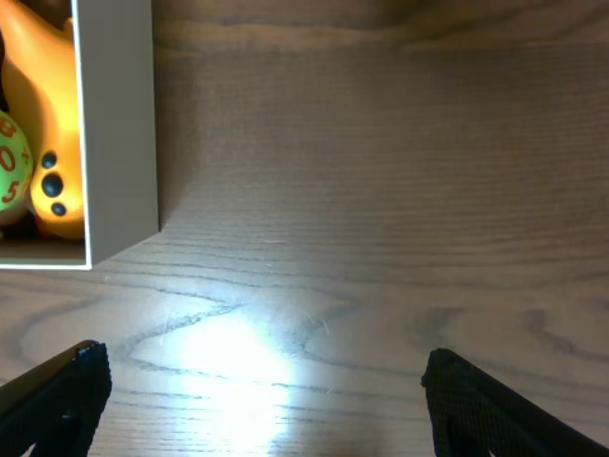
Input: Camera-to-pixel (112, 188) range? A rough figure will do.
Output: approx. 22 centimeters
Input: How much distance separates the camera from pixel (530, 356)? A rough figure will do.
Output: approx. 32 centimeters
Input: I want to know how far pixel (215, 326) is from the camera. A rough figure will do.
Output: approx. 31 centimeters
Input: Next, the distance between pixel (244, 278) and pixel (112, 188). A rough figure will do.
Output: approx. 12 centimeters
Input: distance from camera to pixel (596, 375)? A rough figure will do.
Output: approx. 32 centimeters
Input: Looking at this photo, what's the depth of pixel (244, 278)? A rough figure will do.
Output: approx. 31 centimeters
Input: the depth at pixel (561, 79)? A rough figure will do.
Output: approx. 29 centimeters
